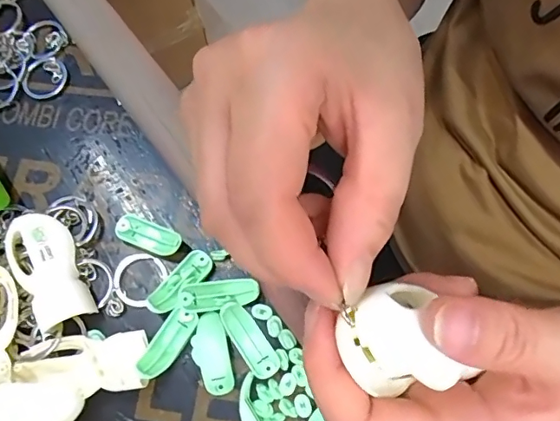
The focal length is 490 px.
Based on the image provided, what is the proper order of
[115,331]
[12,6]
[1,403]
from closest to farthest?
1. [1,403]
2. [115,331]
3. [12,6]

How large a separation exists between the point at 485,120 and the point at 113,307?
0.266 metres

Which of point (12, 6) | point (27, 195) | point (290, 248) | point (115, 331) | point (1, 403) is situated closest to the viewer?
point (290, 248)

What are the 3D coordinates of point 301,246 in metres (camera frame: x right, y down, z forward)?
(0.006, 0.010, 0.133)

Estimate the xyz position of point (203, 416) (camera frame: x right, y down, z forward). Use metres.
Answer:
(-0.039, 0.105, 0.243)

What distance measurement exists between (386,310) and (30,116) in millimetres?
264

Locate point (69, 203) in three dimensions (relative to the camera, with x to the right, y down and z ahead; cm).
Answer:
(-12.3, -0.4, 28.2)

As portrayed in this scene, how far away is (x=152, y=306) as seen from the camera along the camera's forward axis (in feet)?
0.817

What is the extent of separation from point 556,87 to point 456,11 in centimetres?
10.7

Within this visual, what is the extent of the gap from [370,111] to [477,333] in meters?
0.069

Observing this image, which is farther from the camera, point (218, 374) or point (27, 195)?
point (27, 195)

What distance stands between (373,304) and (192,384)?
0.143m

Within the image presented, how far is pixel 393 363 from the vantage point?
0.140 metres

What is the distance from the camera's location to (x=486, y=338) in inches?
5.37

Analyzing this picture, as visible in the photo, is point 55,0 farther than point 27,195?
Yes

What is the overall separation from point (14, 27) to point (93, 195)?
13.5 centimetres

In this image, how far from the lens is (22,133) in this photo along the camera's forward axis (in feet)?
0.988

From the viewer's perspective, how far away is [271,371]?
244 mm

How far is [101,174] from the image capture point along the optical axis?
291 mm

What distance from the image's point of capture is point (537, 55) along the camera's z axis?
0.269 m

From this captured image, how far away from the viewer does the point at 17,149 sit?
29.8 centimetres

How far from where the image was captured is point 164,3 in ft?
3.042

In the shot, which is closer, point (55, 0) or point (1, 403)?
point (1, 403)
